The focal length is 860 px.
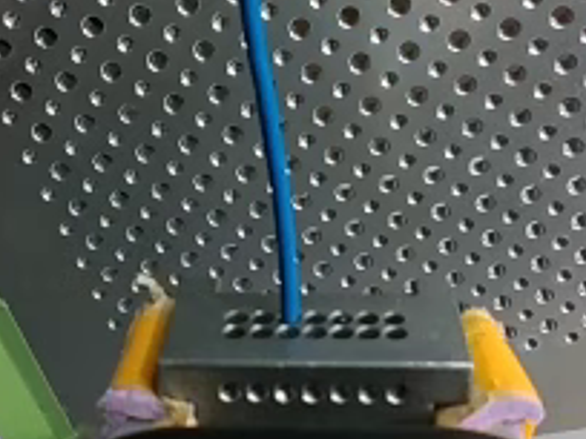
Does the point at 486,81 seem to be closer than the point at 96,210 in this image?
Yes

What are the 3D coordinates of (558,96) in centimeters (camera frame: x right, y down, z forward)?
(11.0, -5.1, 35.5)

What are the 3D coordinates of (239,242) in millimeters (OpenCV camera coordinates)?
(-25, 11, 404)

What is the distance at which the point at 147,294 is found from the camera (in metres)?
0.424

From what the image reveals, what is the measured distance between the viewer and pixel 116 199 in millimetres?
396

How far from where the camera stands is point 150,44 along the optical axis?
1.140ft

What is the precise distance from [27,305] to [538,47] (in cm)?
27.0

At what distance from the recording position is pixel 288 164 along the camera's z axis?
38.1 centimetres

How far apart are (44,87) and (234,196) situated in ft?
0.309

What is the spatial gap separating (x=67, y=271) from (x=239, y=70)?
0.137 metres

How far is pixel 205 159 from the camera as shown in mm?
378

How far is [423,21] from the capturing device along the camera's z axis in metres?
0.343

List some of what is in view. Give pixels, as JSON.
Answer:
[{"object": "blue cable", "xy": [259, 67]}, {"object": "grey connector", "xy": [311, 383]}]

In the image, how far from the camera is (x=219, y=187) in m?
0.386

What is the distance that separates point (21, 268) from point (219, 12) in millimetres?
165

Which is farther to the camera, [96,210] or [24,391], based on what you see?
[24,391]

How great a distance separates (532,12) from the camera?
0.335m

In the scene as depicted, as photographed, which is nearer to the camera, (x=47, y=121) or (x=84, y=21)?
(x=84, y=21)
